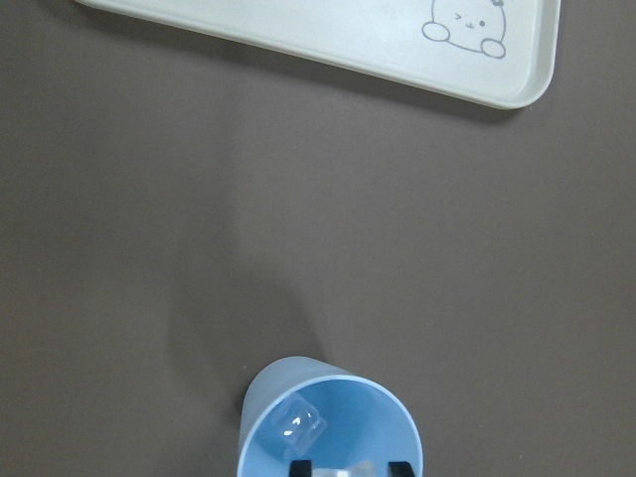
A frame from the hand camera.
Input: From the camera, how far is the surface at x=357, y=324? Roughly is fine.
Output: 27 centimeters
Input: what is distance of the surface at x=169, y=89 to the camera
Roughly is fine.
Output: 25 centimeters
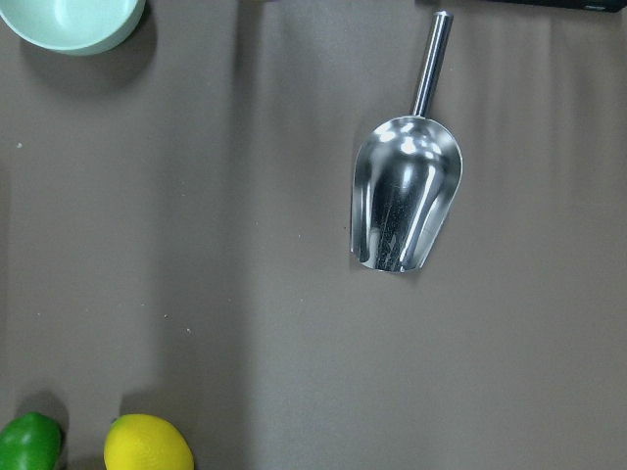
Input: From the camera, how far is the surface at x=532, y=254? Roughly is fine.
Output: 46 centimeters
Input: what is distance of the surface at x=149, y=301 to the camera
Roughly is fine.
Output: 45 centimeters
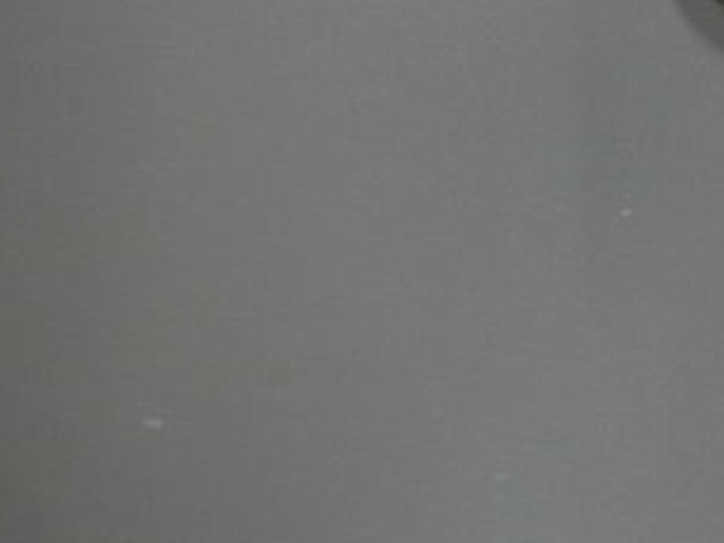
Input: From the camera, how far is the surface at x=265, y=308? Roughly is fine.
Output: 31 centimeters
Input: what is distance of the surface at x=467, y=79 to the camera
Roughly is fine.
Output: 33 centimeters
